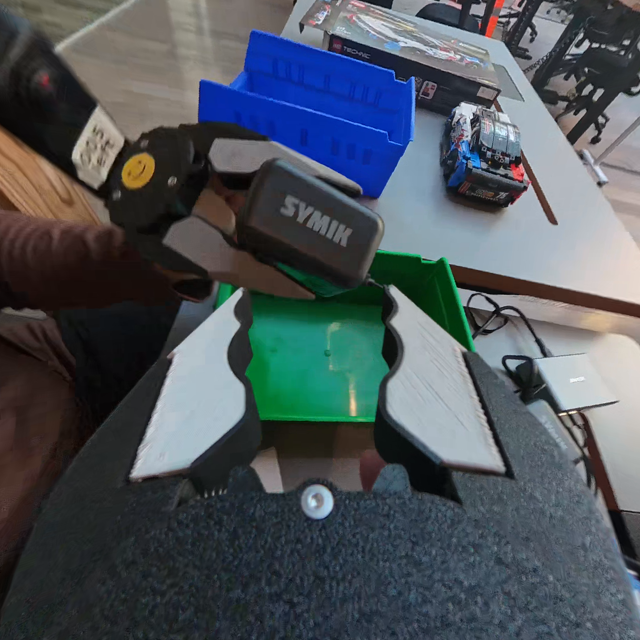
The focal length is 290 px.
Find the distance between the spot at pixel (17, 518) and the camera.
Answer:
277mm
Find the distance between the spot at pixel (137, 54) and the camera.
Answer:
2108mm
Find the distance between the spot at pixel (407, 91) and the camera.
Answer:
477mm
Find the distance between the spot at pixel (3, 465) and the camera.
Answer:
267mm
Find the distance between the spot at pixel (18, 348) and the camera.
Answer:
410mm
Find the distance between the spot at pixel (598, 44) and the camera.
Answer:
2633mm
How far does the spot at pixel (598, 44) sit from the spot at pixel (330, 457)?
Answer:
4366mm
